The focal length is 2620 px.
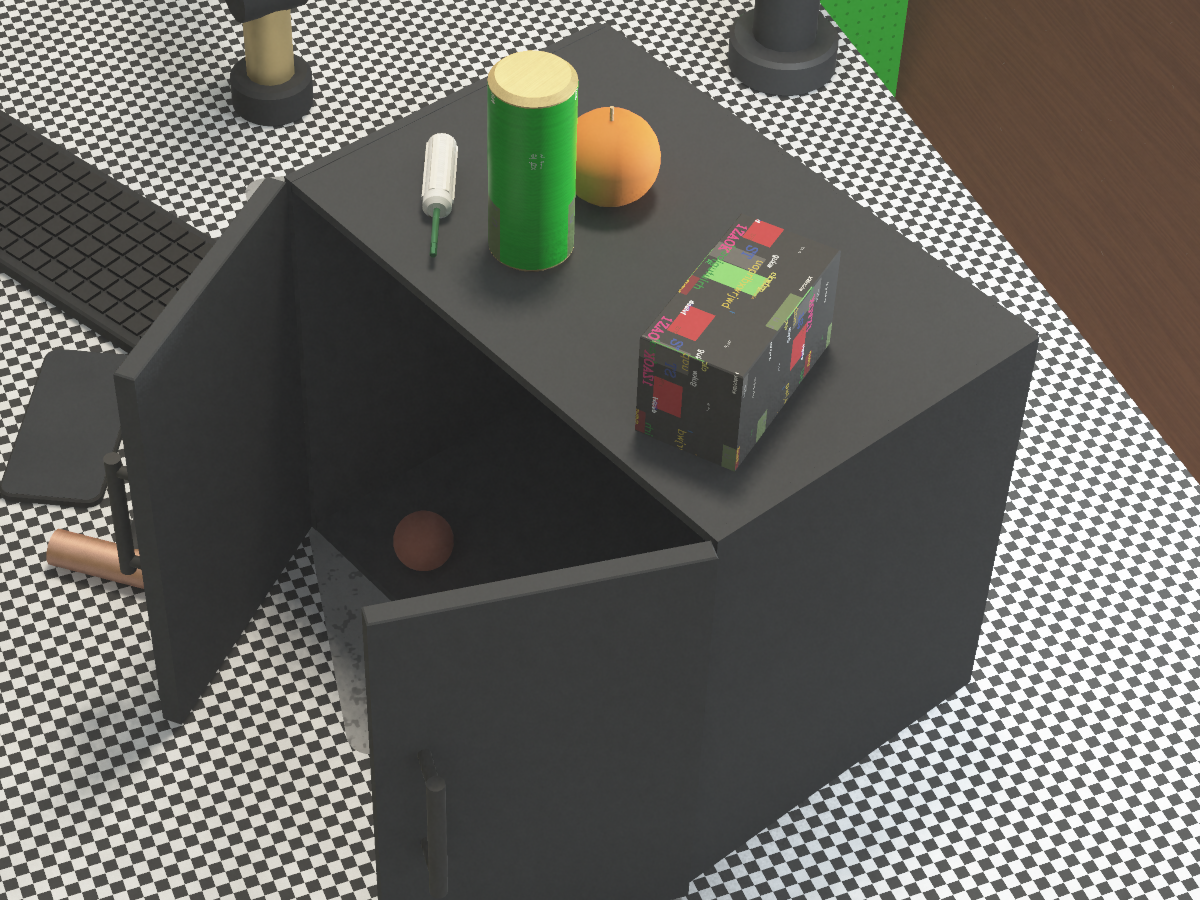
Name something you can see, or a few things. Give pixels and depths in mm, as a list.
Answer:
- phone (66,432): 1942 mm
- can (532,160): 1538 mm

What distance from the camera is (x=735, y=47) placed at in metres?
2.258

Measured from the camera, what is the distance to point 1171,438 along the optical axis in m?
3.170

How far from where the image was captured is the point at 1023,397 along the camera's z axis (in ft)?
5.276

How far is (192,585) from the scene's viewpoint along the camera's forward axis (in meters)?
1.706

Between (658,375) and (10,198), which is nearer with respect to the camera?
(658,375)

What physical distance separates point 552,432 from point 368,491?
149mm

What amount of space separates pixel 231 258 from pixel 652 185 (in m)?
0.271

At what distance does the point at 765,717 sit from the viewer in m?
1.620

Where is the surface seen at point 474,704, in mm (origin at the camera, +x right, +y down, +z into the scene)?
(-71, 144, 1475)

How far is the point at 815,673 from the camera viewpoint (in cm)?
163.2

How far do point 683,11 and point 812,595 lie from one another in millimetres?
916

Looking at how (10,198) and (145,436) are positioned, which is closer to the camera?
(145,436)

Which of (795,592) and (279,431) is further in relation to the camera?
(279,431)

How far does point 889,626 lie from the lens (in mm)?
1667

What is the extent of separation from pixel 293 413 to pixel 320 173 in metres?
0.198

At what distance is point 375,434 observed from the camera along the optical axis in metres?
1.872

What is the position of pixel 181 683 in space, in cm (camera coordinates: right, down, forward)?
(-27.8, 15.5, 173.7)
